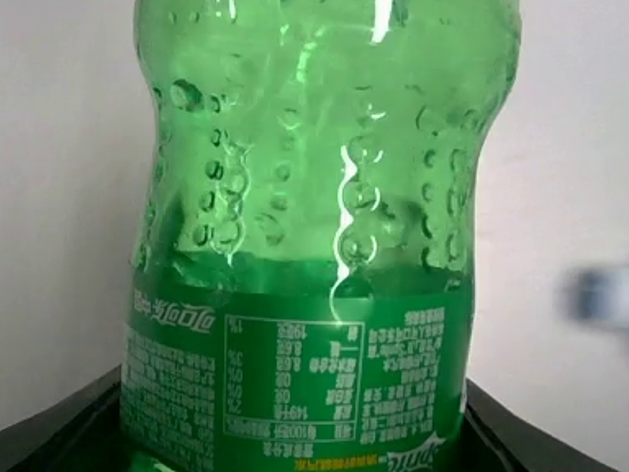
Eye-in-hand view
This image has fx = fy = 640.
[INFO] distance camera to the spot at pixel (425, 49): 9.6 centimetres
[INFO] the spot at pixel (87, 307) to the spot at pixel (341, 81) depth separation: 20.5 centimetres
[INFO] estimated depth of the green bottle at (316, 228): 9.3 centimetres
